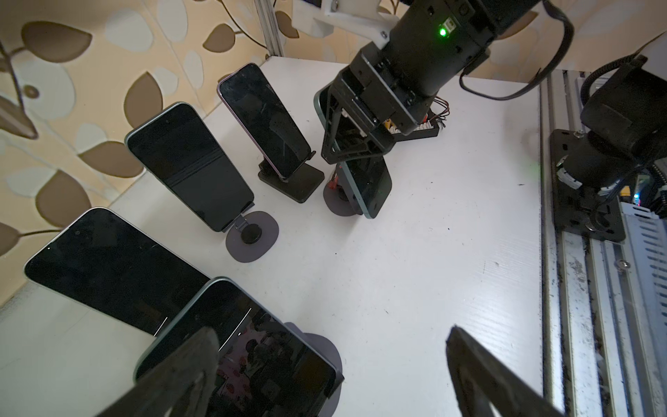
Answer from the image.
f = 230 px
**Question:** What would the coordinates of the glossy black phone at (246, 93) be in the camera's reference frame (x right, y down, z forward), in millimetres?
**Answer:** -119, -146, 319

